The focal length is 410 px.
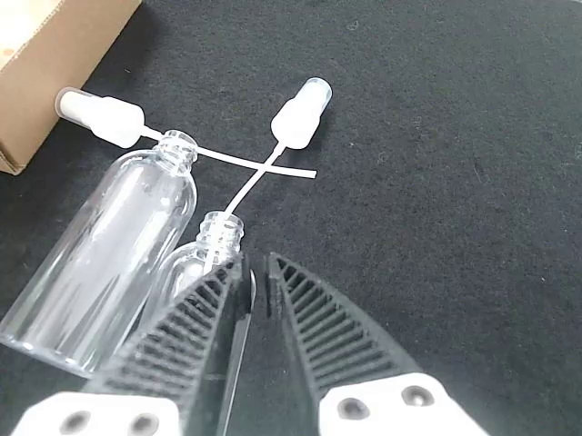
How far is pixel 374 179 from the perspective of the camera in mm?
228

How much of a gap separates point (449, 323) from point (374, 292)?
0.121 ft

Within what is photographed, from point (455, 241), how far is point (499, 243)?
2.4 centimetres

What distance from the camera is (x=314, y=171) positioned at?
0.746ft

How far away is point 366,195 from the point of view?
222mm

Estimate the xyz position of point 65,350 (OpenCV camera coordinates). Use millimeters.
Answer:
(-82, 51, 153)

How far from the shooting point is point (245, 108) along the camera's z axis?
0.803ft

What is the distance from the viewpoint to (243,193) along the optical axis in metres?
0.216

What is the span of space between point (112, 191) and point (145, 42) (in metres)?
0.134

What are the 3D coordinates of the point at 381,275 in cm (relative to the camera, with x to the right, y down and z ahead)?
(4.7, 3.1, 20.1)

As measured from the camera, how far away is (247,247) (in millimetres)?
202

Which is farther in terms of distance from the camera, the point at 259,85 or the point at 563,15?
the point at 563,15

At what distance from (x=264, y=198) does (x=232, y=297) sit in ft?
0.328

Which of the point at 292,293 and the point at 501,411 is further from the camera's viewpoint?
the point at 501,411

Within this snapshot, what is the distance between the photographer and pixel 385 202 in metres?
0.222

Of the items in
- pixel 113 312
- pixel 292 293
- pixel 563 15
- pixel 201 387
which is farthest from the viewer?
pixel 563 15

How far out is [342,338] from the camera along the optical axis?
0.321 feet

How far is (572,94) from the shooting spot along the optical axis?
0.273 metres

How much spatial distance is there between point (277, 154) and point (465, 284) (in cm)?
11.5

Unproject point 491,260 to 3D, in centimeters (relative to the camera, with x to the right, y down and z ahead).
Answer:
(10.5, 2.4, 21.0)

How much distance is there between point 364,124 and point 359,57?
0.057m

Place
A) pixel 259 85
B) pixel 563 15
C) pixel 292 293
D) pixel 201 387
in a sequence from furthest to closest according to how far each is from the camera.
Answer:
pixel 563 15 → pixel 259 85 → pixel 292 293 → pixel 201 387

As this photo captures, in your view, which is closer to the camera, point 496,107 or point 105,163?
point 105,163
